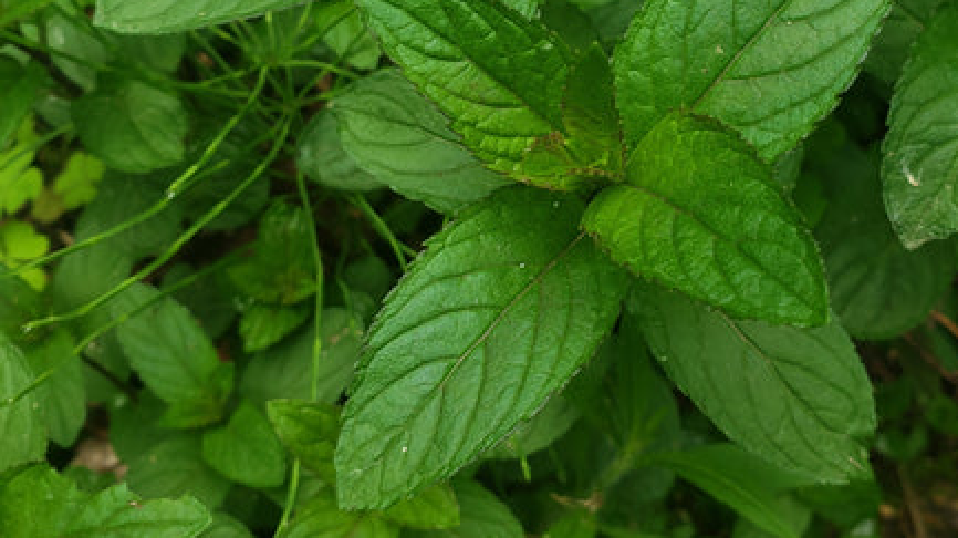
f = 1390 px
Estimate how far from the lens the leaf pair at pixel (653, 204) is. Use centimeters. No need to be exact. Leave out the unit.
18
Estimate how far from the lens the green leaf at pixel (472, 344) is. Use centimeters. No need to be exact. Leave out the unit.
18
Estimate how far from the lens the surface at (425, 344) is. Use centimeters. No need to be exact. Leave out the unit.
18
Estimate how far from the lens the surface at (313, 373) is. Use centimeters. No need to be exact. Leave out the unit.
27
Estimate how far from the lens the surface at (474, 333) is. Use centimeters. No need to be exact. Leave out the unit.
18
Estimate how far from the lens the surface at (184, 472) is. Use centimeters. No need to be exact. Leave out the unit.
27
